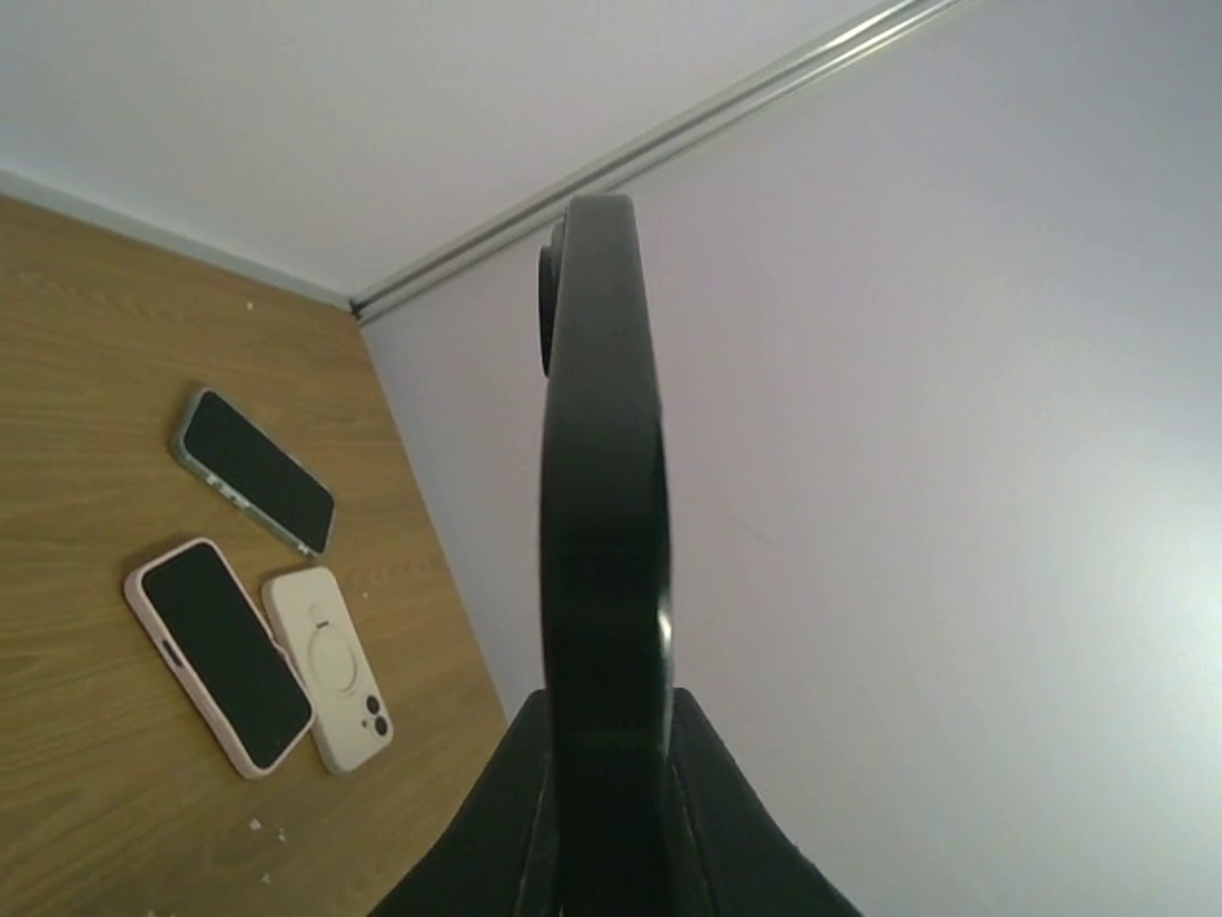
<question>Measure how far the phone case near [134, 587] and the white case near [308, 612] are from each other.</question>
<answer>5.6 inches</answer>
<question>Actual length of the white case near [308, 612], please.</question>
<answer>5.8 inches</answer>
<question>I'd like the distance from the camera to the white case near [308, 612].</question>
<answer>22.2 inches</answer>
